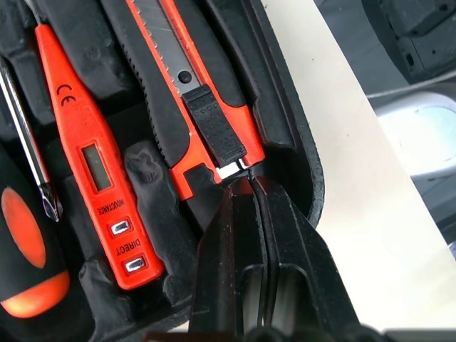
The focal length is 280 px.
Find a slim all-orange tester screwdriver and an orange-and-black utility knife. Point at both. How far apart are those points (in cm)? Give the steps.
Slim all-orange tester screwdriver: pixel (90, 149), depth ≈ 10.1 cm
Orange-and-black utility knife: pixel (208, 133), depth ≈ 10.4 cm
Difference in the image plane ≈ 4.2 cm
Depth difference = 10.4 - 10.1 = 0.3 cm
Distance = sqrt(difference in the image plane^2 + depth difference^2) = sqrt(4.2^2 + 0.3^2) = 4.2 cm
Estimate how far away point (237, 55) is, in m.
0.103
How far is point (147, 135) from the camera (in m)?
0.115
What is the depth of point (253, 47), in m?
0.102
